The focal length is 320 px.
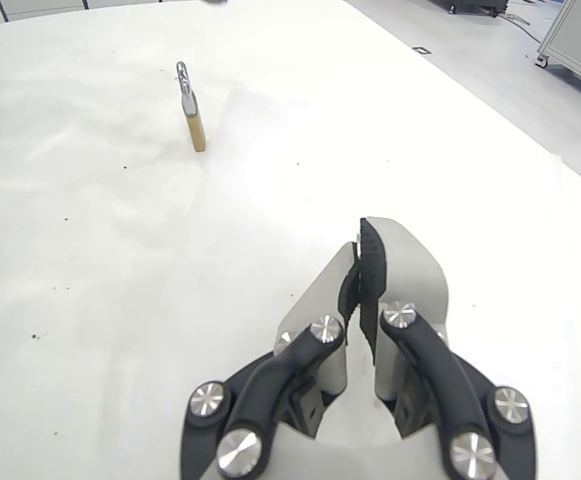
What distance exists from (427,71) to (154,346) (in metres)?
0.475

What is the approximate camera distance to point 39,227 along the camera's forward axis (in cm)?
23.9

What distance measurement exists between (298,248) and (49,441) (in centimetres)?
17.0

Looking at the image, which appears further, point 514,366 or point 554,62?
point 554,62

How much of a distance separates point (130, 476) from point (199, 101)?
320 mm

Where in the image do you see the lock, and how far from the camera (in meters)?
[193, 118], 0.268 meters

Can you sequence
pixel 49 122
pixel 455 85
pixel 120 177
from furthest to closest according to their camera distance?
pixel 455 85
pixel 49 122
pixel 120 177

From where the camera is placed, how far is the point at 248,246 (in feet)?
0.751

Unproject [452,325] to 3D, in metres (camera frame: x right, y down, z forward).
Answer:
(0.107, 0.056, 0.190)

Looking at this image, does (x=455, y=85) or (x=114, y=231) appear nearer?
(x=114, y=231)

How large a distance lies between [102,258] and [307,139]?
19.9 centimetres

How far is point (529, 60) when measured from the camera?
2530 millimetres

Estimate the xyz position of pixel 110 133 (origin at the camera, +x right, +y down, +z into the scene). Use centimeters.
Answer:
(-16.2, -9.7, 30.6)

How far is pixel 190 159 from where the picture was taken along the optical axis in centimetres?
28.5

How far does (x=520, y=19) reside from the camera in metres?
3.425

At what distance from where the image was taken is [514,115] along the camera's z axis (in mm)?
1838

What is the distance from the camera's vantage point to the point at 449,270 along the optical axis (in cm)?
21.6

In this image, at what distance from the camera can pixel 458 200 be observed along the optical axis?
0.862 feet
